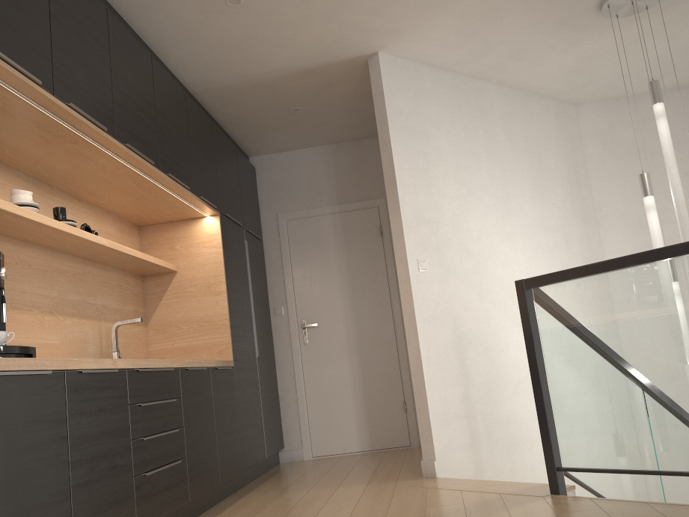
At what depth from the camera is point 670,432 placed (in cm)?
264

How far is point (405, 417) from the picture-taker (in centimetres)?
551

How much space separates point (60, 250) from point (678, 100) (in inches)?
197

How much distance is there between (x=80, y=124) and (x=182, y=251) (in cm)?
186

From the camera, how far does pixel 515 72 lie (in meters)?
4.93

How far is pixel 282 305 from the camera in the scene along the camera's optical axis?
5.80 m

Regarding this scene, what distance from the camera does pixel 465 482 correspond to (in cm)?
360

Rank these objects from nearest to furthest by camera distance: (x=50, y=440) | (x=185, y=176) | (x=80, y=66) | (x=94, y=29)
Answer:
(x=50, y=440)
(x=80, y=66)
(x=94, y=29)
(x=185, y=176)

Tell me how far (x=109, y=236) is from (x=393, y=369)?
2561 millimetres

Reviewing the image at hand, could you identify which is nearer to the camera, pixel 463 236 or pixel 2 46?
pixel 2 46

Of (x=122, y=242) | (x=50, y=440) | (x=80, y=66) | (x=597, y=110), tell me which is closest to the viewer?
(x=50, y=440)

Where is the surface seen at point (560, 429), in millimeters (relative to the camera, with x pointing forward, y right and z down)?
(3037, 994, 788)

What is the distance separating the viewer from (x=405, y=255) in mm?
4119

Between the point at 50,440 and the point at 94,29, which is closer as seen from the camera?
the point at 50,440

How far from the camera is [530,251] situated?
489 centimetres

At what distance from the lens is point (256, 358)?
5.12 m

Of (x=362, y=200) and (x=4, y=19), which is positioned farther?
(x=362, y=200)

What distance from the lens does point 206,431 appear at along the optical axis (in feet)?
12.6

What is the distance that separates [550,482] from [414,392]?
1.14m

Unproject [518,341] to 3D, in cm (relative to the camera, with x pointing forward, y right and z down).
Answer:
(458, 120, 58)

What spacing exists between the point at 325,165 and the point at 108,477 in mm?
3775

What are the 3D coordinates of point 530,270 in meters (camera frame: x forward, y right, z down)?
(4.84, 1.36, 0.09)

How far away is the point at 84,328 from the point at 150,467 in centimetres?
111
